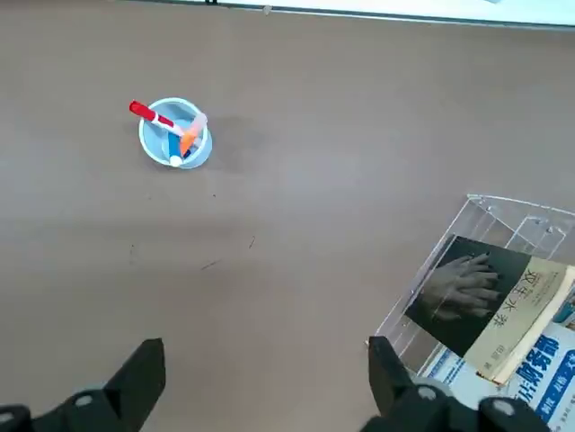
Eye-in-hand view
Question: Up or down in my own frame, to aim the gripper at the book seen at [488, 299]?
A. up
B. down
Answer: B

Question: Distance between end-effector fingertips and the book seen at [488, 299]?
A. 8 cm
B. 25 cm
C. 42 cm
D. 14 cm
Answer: C

